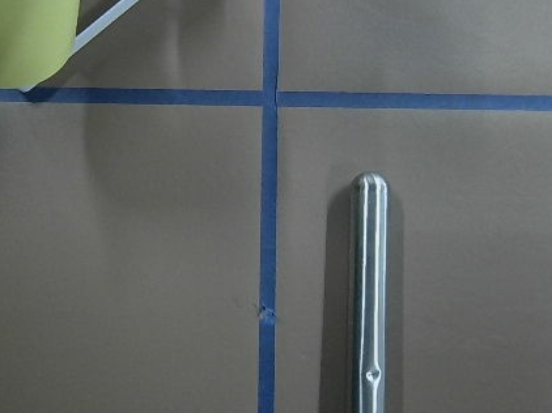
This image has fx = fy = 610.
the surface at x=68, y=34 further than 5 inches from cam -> Yep
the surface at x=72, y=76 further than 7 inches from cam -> Yep
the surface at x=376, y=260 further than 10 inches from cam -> Yep
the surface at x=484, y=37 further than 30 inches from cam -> Nope
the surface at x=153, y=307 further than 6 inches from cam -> Yep
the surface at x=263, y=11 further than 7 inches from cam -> Yep
